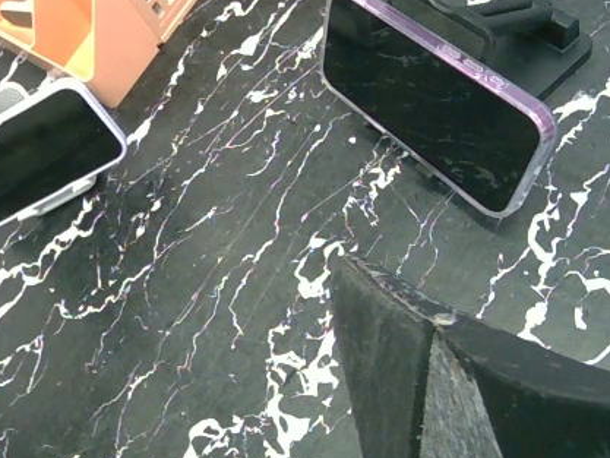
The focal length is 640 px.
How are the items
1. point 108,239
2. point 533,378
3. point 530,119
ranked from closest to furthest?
point 533,378 → point 530,119 → point 108,239

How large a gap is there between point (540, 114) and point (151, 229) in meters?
0.262

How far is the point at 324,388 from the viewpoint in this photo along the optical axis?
379 millimetres

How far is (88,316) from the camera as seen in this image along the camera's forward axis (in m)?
0.437

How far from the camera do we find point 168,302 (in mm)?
425

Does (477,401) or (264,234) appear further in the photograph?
(264,234)

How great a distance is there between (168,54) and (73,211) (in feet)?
0.495

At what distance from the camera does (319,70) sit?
45.9 cm

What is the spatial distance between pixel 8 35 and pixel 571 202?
1.485ft

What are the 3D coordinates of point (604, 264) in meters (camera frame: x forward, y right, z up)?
(0.367, 0.153, -0.017)

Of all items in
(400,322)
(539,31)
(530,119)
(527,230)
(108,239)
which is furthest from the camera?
(108,239)

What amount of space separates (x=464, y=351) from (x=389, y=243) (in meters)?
0.311

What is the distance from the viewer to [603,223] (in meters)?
0.374

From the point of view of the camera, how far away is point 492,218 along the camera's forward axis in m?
0.390

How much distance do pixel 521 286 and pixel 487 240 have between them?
0.031 metres

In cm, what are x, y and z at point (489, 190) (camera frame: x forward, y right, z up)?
(35.9, 9.5, 2.1)

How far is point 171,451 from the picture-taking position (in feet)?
1.273

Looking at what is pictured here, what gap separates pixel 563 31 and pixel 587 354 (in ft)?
0.597

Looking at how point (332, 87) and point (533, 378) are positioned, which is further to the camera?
point (332, 87)

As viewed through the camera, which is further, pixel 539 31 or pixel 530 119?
pixel 539 31

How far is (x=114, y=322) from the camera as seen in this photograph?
0.431 meters

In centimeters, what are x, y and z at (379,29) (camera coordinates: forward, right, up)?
(35.8, 4.0, 11.0)

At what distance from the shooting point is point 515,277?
0.375 meters
